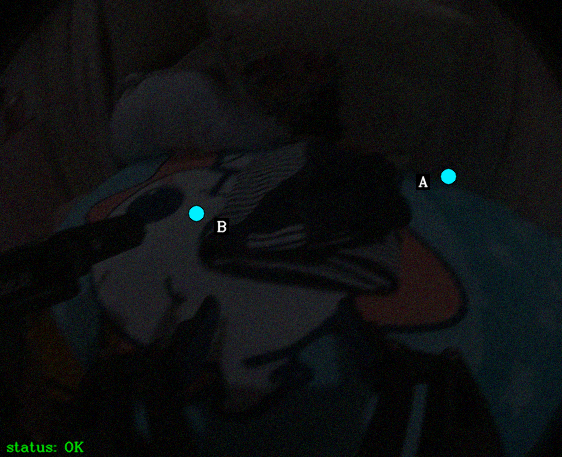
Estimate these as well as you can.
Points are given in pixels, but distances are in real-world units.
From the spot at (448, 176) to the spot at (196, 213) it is 40.3 centimeters.
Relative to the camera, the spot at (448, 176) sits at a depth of 27.6 centimeters.
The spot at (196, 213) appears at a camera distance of 24.1 centimeters.
